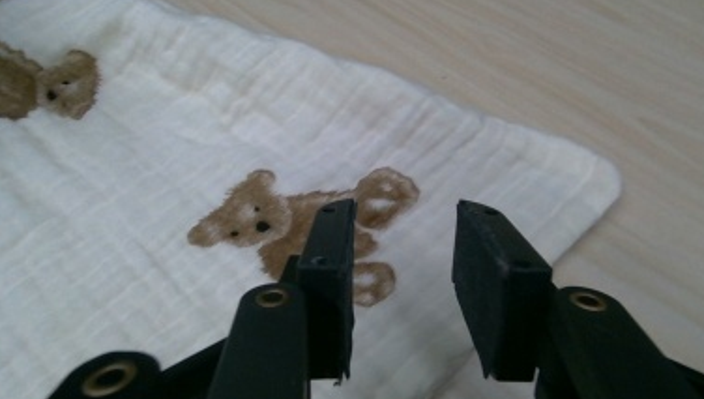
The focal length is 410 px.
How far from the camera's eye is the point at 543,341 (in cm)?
6.8

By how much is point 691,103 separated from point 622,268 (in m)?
0.096

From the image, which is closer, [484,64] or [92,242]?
[92,242]

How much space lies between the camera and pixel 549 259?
0.146 meters

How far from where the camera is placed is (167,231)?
6.35 inches

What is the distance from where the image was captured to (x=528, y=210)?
15.6cm

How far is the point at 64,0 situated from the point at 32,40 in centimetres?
2.9

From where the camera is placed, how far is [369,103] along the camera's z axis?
18.7 centimetres

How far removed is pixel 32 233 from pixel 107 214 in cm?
2.9

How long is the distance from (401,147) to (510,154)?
0.046 meters

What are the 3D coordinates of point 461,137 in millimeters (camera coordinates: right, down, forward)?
(47, -27, 175)

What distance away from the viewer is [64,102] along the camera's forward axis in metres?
0.198

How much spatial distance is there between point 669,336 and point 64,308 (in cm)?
21.0

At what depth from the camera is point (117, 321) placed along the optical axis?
5.71 inches

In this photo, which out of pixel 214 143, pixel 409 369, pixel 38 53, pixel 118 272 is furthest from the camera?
pixel 38 53

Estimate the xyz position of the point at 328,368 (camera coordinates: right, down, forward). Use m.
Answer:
(-0.004, 0.032, 0.077)

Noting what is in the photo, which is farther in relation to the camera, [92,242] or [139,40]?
[139,40]

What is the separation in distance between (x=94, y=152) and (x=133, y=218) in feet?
0.139

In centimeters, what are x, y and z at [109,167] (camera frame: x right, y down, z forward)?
(-10.4, -1.4, 17.8)

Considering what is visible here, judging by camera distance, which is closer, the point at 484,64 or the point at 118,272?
the point at 118,272

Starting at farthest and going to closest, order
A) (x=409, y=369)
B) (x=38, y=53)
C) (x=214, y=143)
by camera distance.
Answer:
(x=38, y=53) > (x=214, y=143) > (x=409, y=369)

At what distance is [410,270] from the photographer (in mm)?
147

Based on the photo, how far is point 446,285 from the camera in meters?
0.144
